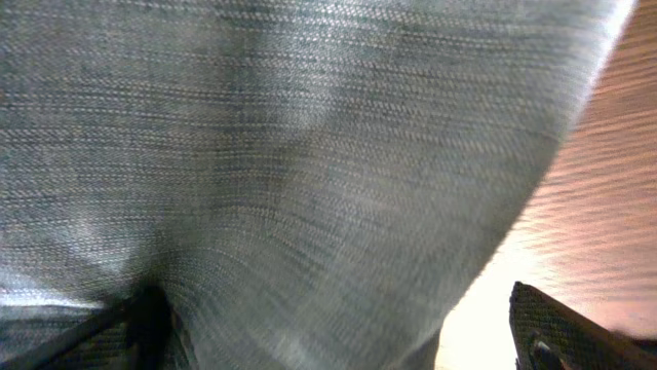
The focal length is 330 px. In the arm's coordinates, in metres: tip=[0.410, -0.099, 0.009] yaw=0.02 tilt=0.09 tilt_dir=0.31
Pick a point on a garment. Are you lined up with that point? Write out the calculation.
Garment: pixel (277, 157)
Going straight down, the gripper lands at: (321, 270)
Offset right in the image ≈ -0.012 m
Offset up in the image ≈ 0.038 m
Image right, in the arm's axes = (cos(yaw), sin(yaw)) = (cos(0.02), sin(0.02)) = (1.000, 0.020)
Image up, in the arm's axes = (-sin(yaw), cos(yaw)) = (-0.020, 1.000)
Move = offset right × image right + offset up × image up = -0.012 × (1.000, 0.020) + 0.038 × (-0.020, 1.000) = (-0.013, 0.038) m
Goal = tip + move = (0.410, -0.099) + (-0.013, 0.038) = (0.397, -0.061) m
Length of the move = √((-0.013)² + 0.038²) = 0.040 m
Lined up (within 0.02 m)? 0.040 ≥ 0.02, so no
